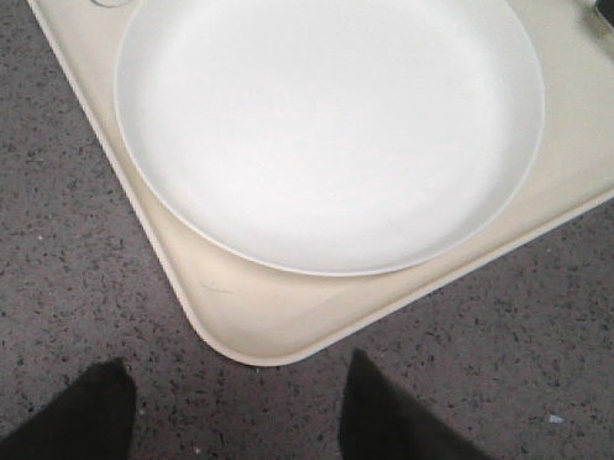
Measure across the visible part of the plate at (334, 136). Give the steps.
Actual size ≈ 17.6 cm
Edges: (122, 137), (540, 137)
Size in pixels = 540 − 122 = 418 px
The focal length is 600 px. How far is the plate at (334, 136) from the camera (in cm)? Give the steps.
Distance = focal length × actual size ÷ size in pixels = 600 × 17.6 ÷ 418 = 25.3 cm
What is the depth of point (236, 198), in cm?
26.3
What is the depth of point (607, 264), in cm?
25.3
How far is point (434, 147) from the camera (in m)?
0.272
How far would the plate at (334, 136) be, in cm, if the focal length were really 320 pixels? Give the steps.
Distance = focal length × actual size ÷ size in pixels = 320 × 17.6 ÷ 418 = 13.5 cm
